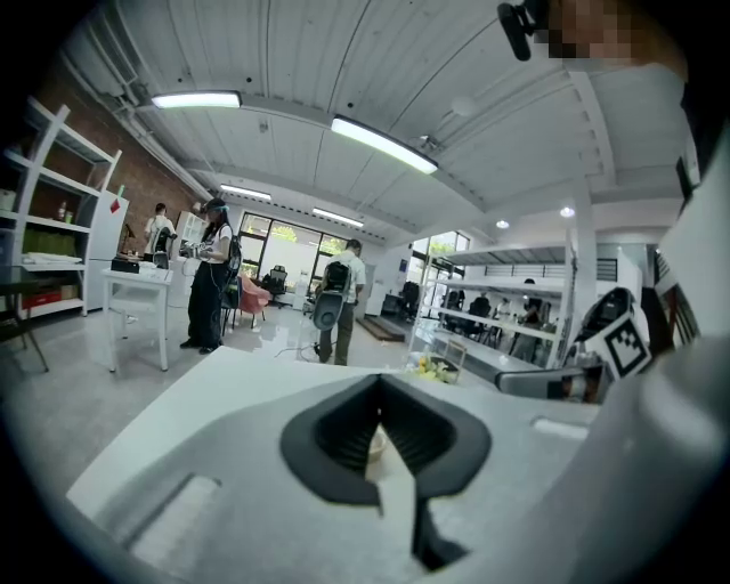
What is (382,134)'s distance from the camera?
1.349 metres

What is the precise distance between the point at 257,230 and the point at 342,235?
8.082 ft

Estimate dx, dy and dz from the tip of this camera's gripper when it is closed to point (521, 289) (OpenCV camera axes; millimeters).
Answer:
(1686, -78, 1481)

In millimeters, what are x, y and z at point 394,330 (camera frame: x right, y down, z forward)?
(567, 1006, 4354)

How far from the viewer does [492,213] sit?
2.380 meters

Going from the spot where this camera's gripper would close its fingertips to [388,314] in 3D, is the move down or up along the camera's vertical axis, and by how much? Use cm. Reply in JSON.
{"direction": "down", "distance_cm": 72.0}

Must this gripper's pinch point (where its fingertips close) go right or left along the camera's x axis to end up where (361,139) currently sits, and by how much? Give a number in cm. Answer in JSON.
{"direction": "left", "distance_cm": 12.4}

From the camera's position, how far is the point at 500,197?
7.217 feet

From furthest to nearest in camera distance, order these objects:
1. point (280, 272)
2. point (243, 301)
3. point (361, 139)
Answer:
point (280, 272) → point (243, 301) → point (361, 139)

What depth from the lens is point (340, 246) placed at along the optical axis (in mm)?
4941

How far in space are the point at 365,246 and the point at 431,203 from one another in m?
2.613

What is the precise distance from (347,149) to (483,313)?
426.5cm

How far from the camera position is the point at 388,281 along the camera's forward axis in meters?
5.520

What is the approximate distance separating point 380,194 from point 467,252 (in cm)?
204.9

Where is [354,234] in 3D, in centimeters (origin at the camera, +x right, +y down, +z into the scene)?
(-54.0, -171.8, 502.0)

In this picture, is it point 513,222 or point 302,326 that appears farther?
point 513,222

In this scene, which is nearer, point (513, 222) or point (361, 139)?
point (361, 139)

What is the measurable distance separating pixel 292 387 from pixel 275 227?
16.352 ft

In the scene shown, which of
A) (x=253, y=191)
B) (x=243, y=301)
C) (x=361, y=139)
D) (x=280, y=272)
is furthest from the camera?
(x=280, y=272)

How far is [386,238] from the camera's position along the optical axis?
17.616 ft

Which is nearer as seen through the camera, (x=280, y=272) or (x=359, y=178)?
(x=359, y=178)

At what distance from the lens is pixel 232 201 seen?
3736 millimetres

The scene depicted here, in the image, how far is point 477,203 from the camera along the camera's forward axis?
2.373m

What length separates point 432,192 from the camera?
2685 millimetres

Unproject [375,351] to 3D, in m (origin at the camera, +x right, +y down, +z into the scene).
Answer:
(0.069, 1.132, 3.103)

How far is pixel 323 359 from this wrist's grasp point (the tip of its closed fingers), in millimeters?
2338

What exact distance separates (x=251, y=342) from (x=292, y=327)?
3.607 ft
